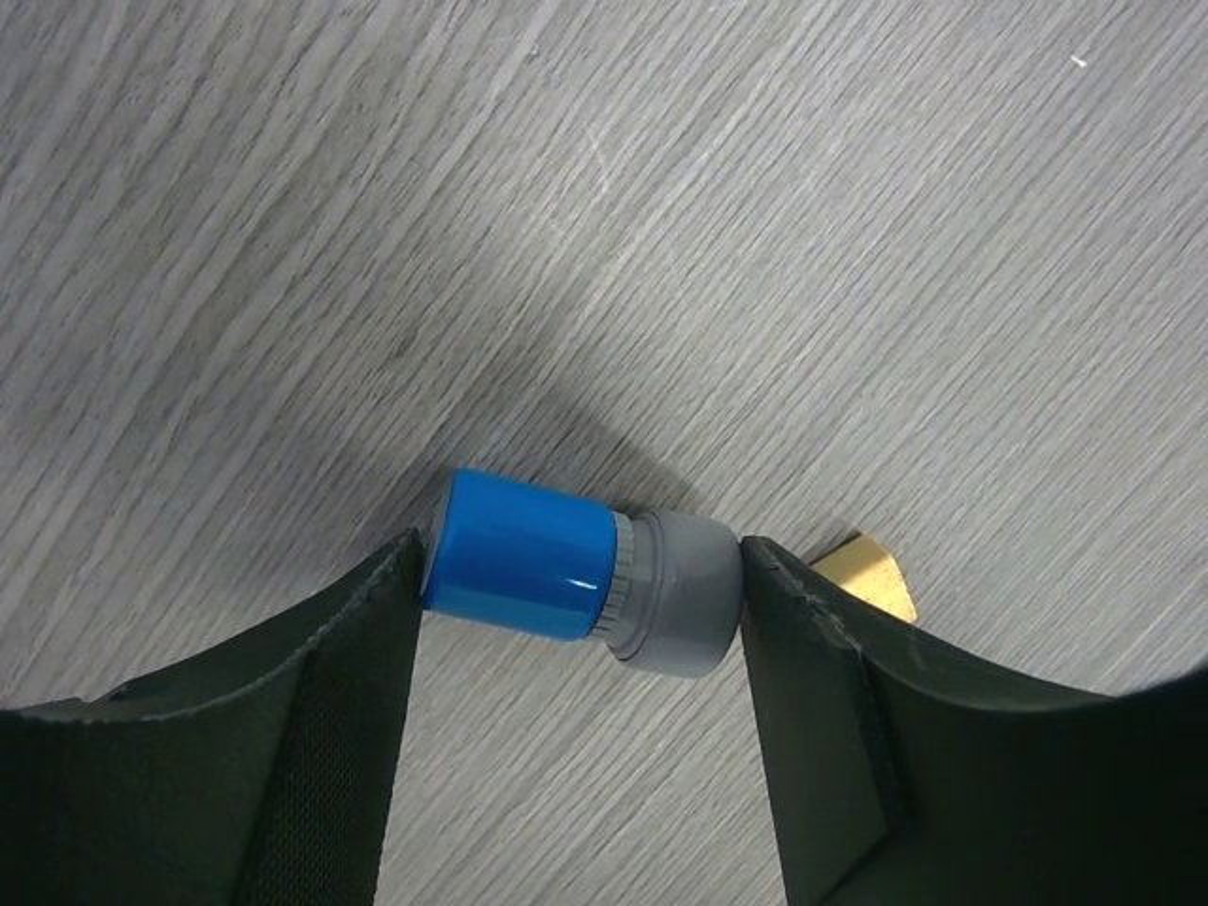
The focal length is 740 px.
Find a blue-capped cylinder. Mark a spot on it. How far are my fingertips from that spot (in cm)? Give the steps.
Where the fingertips would meet: pixel (588, 548), depth: about 14.9 cm
Blue-capped cylinder: pixel (521, 555), depth: about 12.7 cm
Forward = object depth - fingertip depth = 12.7 - 14.9 = -2.2 cm
Right of the fingertips: about -1.1 cm
Down from the fingertips: about -0.1 cm
Total distance = sqrt(forward^2 + right^2 + down^2) = sqrt((-2.2)^2 + (-1.1)^2 + (-0.1)^2) = 2.5 cm
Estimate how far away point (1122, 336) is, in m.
0.177
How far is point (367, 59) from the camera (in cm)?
12.0
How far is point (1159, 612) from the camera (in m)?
0.216
